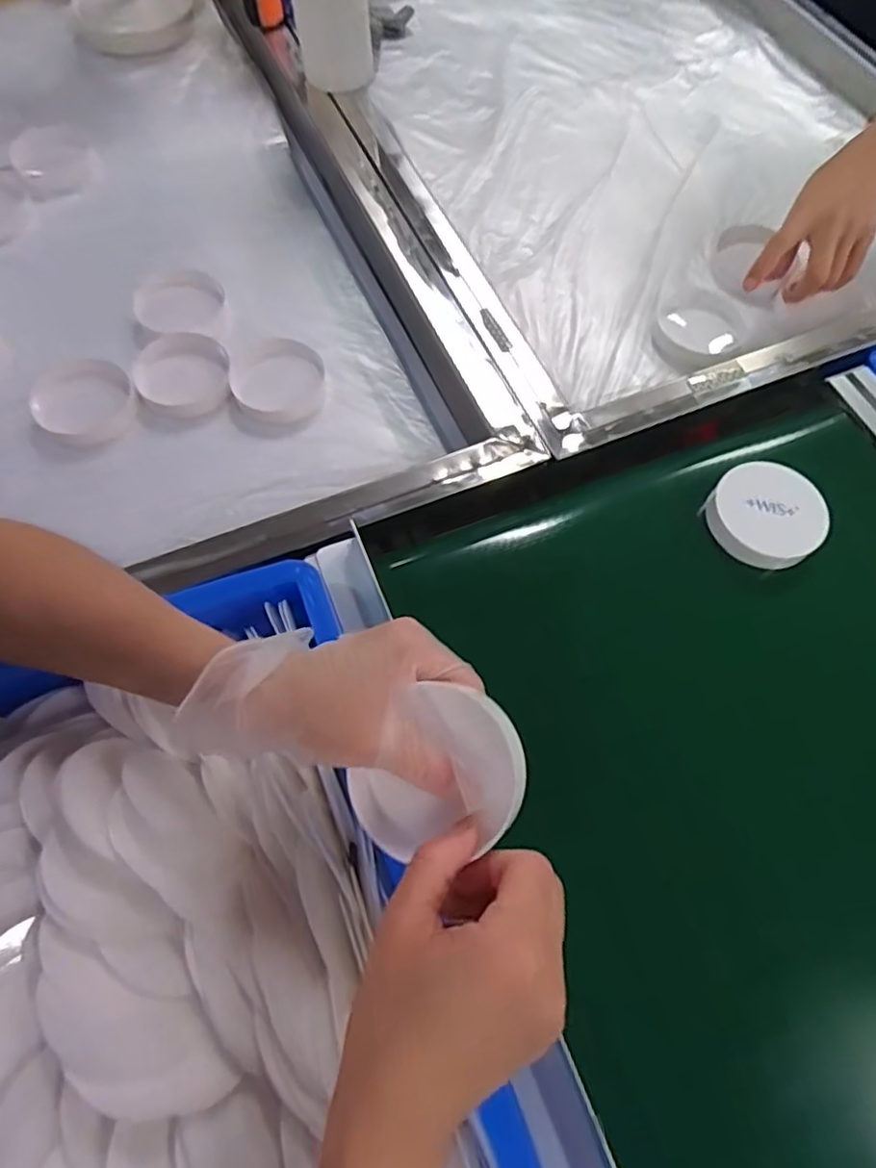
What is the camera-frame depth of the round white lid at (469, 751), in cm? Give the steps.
Edge pixels: (411, 685), (411, 860)
Real span across the line of sight ≈ 7.5 cm
Span in pixels = 860 - 685 = 175 px
Focal length ≈ 620 px
Distance = focal length * real span / span in pixels = 620 * 7.5 / 175 = 26.6 cm
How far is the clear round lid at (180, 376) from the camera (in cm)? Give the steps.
Edge pixels: (132, 376), (228, 376)
Real span across the line of sight ≈ 8.0 cm
Span in pixels = 228 - 132 = 96 px
Distance = focal length * real span / span in pixels = 620 * 8.0 / 96 = 51.7 cm
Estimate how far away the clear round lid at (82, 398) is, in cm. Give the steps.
Edge pixels: (28, 403), (135, 403)
Real span across the line of sight ≈ 8.6 cm
Span in pixels = 135 - 28 = 107 px
Distance = focal length * real span / span in pixels = 620 * 8.6 / 107 = 49.8 cm
